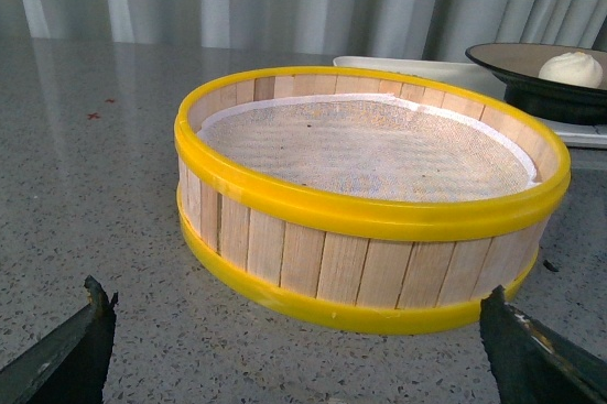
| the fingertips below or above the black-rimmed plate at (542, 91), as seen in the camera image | below |
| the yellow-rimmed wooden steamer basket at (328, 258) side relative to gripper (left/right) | right |
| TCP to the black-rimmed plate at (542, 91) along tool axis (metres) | 0.35 |
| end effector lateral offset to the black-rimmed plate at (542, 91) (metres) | right: 0.27 |
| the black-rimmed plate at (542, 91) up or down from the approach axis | down |
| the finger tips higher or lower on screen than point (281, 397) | higher |
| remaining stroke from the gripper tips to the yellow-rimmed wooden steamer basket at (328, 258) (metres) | 0.07 |
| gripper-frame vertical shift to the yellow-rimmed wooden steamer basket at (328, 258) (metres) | down: 0.04 |
